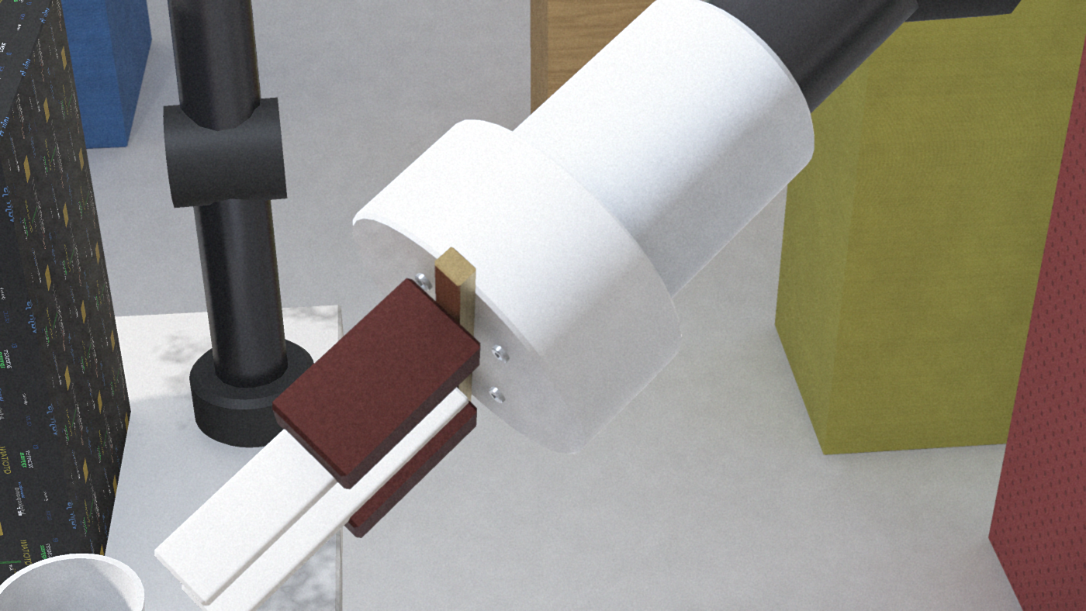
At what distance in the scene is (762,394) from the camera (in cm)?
238.3

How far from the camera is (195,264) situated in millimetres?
2672

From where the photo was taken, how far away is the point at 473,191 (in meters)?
0.399

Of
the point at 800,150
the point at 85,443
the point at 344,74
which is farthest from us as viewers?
the point at 344,74

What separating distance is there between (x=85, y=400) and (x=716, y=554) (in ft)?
4.397

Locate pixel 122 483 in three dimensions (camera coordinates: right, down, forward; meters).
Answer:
(-0.239, 0.101, 0.952)

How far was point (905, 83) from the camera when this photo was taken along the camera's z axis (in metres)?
1.962

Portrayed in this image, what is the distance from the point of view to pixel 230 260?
922mm

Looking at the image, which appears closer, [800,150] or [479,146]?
[479,146]

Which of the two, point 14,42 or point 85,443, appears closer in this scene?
point 14,42

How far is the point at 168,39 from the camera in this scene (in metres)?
3.377

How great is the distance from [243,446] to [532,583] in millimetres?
1128

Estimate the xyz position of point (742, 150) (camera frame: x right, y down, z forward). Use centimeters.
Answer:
(5.0, -3.9, 42.4)

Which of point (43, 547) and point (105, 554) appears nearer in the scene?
point (43, 547)

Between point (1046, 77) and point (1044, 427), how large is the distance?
412mm

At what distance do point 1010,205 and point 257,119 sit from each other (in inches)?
54.66

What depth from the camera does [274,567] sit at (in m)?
0.424

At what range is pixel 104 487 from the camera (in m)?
0.909

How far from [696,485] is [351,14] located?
163.5cm

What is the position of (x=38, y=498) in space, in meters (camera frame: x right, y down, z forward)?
(-0.245, 0.094, 0.816)

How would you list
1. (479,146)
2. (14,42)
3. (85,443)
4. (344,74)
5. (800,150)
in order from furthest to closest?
(344,74) → (85,443) → (14,42) → (800,150) → (479,146)

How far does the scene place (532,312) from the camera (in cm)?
39.0

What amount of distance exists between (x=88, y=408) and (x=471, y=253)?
0.538 m
